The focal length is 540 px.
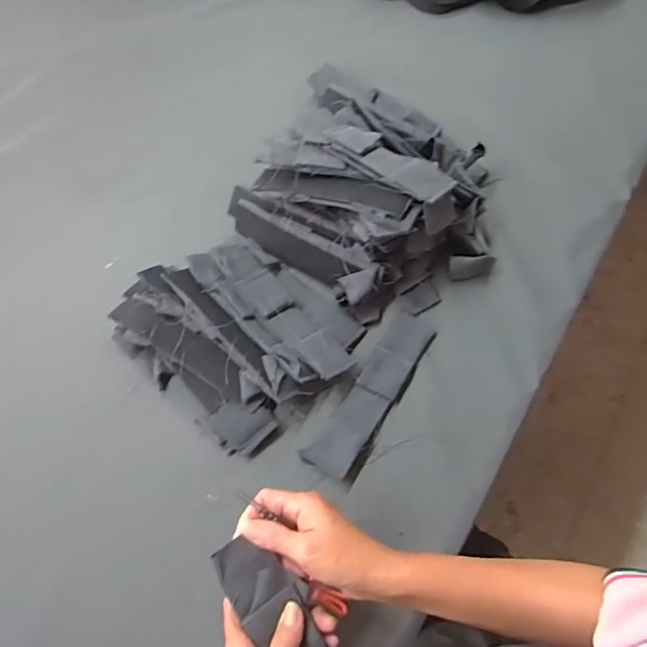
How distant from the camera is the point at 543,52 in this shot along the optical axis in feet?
2.741

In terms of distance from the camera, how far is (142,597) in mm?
516

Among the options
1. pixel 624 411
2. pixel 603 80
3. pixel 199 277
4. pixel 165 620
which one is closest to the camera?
pixel 165 620

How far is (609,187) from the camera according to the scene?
69.5 cm

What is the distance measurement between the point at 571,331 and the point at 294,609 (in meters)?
1.386

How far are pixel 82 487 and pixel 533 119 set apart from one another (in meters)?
0.780

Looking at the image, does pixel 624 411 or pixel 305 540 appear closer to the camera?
pixel 305 540

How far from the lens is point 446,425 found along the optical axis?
22.52 inches

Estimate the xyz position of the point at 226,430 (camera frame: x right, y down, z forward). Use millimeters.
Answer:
(-98, 108, 540)

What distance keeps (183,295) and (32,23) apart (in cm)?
59.0

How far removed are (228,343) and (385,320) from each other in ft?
0.592

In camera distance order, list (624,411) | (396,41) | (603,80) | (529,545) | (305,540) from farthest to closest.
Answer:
(624,411), (529,545), (396,41), (603,80), (305,540)

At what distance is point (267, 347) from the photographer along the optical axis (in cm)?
55.3

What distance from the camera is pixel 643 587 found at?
35.9 cm

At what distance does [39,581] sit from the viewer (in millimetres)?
525

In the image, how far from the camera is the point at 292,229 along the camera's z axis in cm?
62.2

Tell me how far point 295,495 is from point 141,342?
10.00 inches

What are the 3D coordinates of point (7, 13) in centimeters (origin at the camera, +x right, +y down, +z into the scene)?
(-49.5, -48.6, 84.0)

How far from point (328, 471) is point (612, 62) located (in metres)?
0.734

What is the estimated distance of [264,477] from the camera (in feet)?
1.796

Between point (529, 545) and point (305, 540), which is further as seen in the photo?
point (529, 545)

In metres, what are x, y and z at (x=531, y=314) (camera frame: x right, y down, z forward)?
(0.238, -0.010, 0.614)

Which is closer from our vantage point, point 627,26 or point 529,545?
point 627,26
